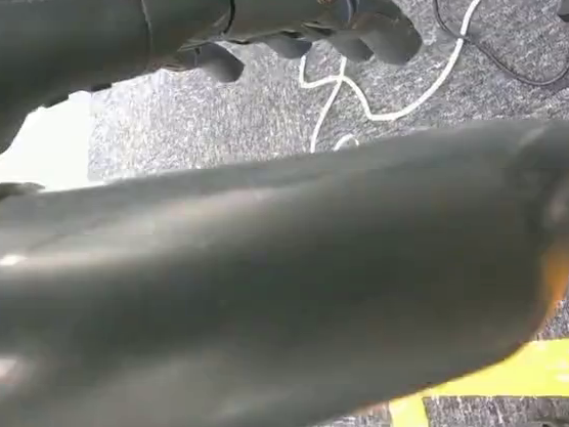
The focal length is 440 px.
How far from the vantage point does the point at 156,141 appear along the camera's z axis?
3.746ft

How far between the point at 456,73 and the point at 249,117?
17.49 inches

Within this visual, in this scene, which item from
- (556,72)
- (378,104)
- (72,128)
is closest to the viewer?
(556,72)

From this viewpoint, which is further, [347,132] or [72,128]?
[72,128]

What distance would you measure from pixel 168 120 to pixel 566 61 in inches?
34.50

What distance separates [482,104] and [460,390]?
0.36m

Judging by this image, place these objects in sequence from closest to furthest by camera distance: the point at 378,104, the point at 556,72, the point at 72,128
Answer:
the point at 556,72 < the point at 378,104 < the point at 72,128

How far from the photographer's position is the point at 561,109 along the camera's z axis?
507 millimetres

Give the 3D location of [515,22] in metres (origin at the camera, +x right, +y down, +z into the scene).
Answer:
(0.300, -0.249, 0.565)

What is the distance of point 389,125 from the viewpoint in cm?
67.4

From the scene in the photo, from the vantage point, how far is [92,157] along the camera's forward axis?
137.2 cm

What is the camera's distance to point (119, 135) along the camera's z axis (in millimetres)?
1282

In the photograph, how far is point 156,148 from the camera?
113.6 cm

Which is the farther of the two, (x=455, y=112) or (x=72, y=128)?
(x=72, y=128)

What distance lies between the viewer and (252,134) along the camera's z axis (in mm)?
904

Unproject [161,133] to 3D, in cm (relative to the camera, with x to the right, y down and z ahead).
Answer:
(-31.7, -20.6, 113.4)

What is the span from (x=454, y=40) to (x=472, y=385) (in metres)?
0.47

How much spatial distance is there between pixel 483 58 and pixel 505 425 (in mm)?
455

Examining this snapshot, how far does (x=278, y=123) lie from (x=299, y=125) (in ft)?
0.18

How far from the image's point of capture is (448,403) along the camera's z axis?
0.55m

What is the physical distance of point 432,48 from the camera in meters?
0.65

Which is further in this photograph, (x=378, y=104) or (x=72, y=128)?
(x=72, y=128)

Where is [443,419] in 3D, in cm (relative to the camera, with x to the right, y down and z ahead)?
(19.8, 25.6, 54.7)
